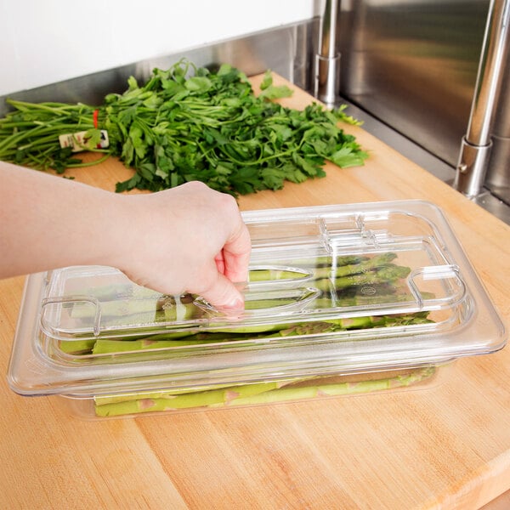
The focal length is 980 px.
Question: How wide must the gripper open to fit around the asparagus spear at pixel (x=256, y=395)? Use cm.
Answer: 1.2 cm.

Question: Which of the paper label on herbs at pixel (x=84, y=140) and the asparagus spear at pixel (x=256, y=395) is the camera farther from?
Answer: The paper label on herbs.

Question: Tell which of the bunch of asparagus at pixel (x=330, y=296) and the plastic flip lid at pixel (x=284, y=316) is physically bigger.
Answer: The plastic flip lid.

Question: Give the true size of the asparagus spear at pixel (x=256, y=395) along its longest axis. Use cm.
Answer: 22.6 cm.

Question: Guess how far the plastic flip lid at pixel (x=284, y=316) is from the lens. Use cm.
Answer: 65.5 cm.

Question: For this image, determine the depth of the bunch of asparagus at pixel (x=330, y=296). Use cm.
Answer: 66.9 cm.

